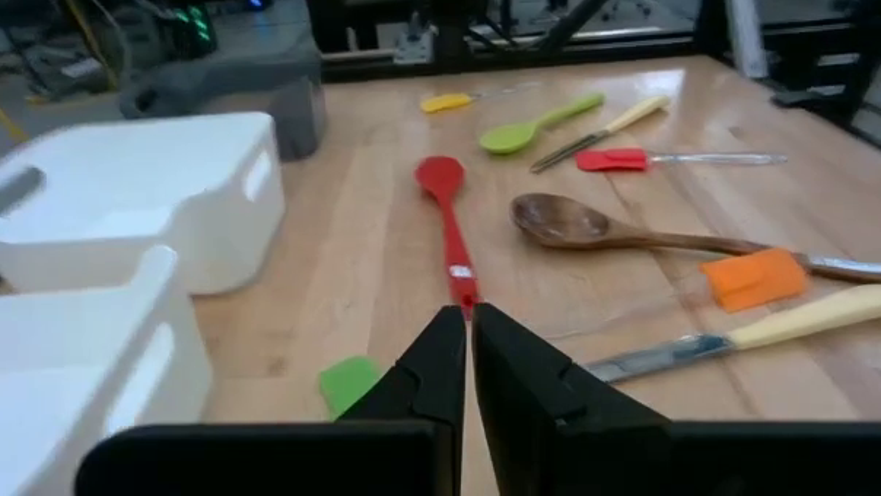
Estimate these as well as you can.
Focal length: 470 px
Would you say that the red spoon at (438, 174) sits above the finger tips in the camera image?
Yes
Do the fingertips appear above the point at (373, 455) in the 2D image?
Yes
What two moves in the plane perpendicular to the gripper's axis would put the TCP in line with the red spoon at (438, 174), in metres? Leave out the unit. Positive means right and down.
(0.006, 0.033)
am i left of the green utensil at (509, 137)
Yes
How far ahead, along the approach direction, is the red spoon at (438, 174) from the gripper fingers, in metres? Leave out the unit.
0.312
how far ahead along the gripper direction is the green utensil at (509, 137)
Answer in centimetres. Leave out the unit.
37.4
